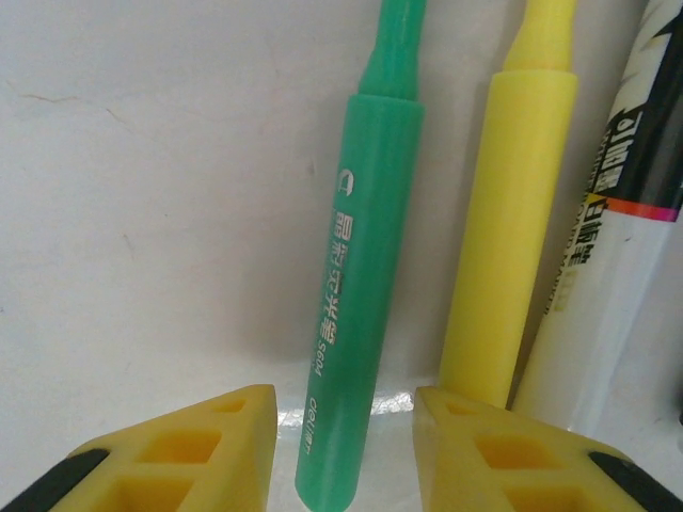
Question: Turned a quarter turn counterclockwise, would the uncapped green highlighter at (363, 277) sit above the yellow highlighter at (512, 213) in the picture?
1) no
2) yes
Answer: 1)

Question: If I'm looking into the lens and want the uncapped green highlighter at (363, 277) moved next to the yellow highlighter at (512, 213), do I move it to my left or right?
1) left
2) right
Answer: 1)

